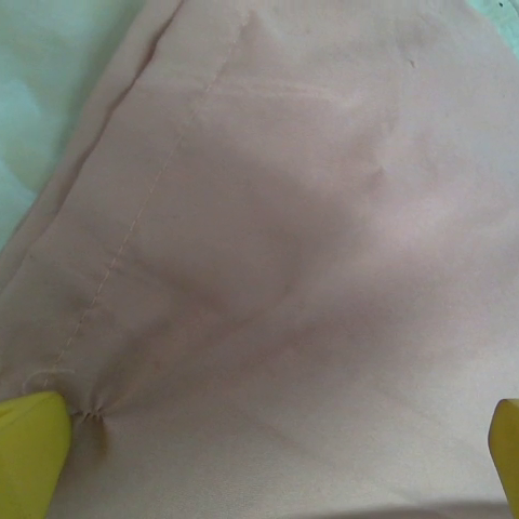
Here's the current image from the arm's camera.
Q1. How much should the claw move across and up or down to aim at the pink fabric @ (319, 233), in centimeters?
A1. The move is 1.5 centimetres to the right and 1.4 centimetres up.

Q2. What forward distance along the approach axis separates the fingertips from the pink fabric @ (319, 233), in centimeters?
A2. Approx. 7.5 centimetres.

